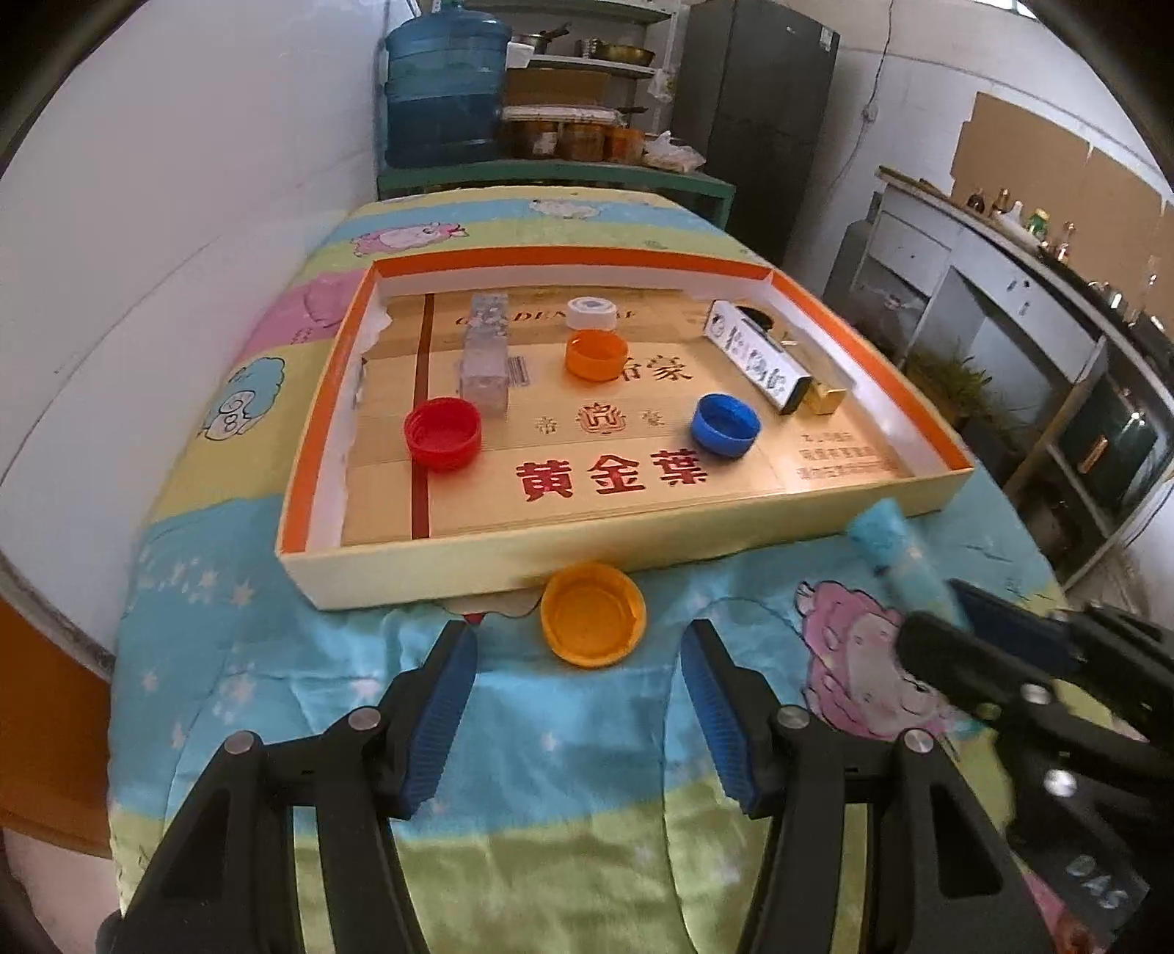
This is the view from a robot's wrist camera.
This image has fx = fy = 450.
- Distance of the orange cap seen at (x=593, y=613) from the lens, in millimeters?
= 133
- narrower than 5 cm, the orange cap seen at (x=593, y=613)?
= yes
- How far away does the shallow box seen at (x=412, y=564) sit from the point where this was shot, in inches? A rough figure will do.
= 5
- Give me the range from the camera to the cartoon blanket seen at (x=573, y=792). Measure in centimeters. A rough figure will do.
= 10
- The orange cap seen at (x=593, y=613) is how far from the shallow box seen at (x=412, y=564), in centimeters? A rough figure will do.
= 6
